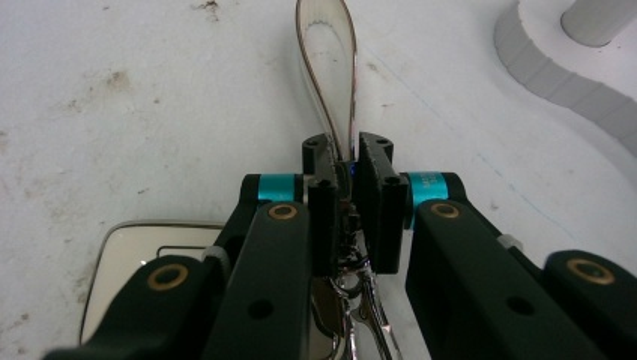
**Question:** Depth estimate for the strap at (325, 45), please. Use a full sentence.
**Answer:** The photo places the strap at (325, 45) at a depth of 133 millimetres.

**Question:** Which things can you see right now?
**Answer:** I can see a pale looped strap with shiny metal clips, a flat cream item with a dark edge, a white scalloped object and my own gripper.

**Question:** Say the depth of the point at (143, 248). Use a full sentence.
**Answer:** Measured from the camera, the point at (143, 248) is 96 millimetres away.

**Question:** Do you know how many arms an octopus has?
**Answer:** An octopus has eight arms.

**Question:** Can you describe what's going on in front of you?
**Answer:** My black gripper is closed around a pale, looped strap with shiny metal hardware hanging below it. Under the gripper is a flat cream item with a dark edge, all on a white, slightly marked surface. A white object with a scalloped edge sits off in the top right corner.

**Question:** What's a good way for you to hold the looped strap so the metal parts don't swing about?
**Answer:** Grip it firmly near the metal and move slowly.

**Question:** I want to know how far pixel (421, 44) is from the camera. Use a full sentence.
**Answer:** Pixel (421, 44) has a depth from the camera of 135 millimetres.

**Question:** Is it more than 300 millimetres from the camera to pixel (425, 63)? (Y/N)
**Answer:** N

